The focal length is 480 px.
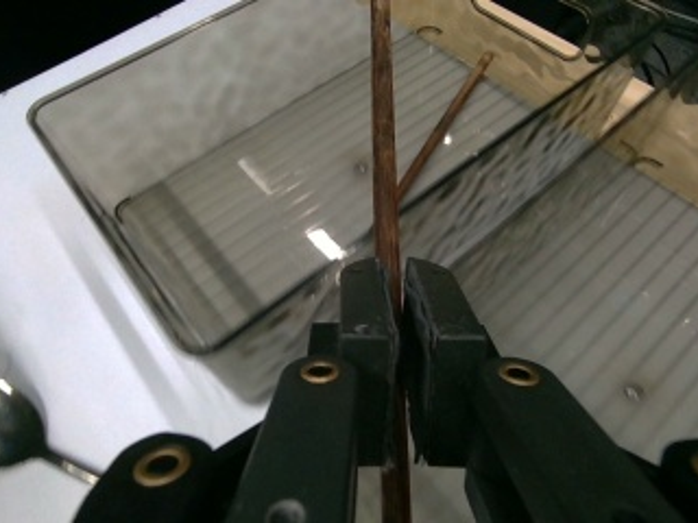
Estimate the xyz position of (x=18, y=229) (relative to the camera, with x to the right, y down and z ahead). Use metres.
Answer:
(-0.192, -0.018, 0.272)

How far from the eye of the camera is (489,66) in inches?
12.34

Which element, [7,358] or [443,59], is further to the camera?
[443,59]

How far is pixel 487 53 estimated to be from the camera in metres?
0.314

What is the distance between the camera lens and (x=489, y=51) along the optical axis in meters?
0.313

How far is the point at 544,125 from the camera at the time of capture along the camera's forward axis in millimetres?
203

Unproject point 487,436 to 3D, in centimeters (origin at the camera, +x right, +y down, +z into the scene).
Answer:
(1.9, 2.4, 6.6)

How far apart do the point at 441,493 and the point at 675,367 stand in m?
0.120

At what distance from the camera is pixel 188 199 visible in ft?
0.906

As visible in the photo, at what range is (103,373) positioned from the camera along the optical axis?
0.226 m

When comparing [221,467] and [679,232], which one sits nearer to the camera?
[221,467]

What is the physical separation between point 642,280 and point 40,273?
1.034 feet

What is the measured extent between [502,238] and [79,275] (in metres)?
0.218

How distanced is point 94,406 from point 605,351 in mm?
237

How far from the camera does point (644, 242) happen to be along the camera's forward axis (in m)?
0.247

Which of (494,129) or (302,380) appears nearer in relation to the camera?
(302,380)

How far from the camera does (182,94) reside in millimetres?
256

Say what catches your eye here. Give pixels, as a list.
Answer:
- brown chopstick (382, 131)
